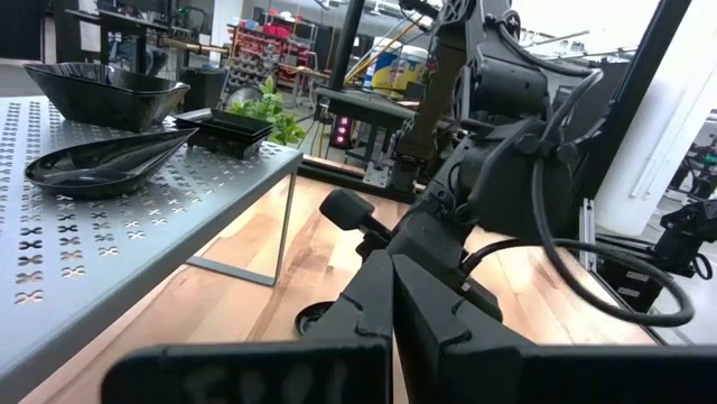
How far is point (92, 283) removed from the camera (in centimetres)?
12.7

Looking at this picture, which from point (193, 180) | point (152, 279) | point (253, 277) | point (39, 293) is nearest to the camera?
point (39, 293)

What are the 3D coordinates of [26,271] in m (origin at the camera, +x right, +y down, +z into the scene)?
(-0.118, 0.023, 0.126)

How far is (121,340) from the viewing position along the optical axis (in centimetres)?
29.1

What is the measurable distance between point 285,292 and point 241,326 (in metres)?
0.07

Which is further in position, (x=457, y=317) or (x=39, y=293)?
(x=39, y=293)

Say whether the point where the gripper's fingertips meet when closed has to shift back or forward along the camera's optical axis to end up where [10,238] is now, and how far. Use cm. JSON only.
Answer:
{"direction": "forward", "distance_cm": 3.0}

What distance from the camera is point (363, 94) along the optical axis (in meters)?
1.25

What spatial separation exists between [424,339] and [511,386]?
0.03 meters

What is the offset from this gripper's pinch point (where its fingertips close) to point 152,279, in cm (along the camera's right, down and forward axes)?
(-9.4, 1.1, 3.5)

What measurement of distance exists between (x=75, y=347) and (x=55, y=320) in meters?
0.01

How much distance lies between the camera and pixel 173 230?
0.557ft

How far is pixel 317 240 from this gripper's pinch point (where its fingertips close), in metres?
0.43

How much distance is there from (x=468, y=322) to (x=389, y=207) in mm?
659

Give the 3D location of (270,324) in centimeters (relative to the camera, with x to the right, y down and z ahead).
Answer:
(-8.8, 11.5, 34.9)

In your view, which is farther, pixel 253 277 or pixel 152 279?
pixel 253 277

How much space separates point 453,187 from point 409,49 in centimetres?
120.5

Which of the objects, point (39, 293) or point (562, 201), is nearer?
point (39, 293)

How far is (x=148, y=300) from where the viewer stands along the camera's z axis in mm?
343

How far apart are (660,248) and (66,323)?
98.2 cm

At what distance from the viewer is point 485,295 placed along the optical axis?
312mm

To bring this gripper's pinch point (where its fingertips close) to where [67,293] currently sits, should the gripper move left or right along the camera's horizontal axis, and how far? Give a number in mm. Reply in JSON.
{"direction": "left", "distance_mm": 108}

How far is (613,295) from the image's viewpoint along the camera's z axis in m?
0.59

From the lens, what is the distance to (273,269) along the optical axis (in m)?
0.44

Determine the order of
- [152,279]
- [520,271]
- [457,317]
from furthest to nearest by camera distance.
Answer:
[520,271], [152,279], [457,317]

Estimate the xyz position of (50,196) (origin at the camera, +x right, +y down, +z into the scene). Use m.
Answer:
(-0.151, -0.004, 0.175)

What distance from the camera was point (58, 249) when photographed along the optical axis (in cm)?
13.9
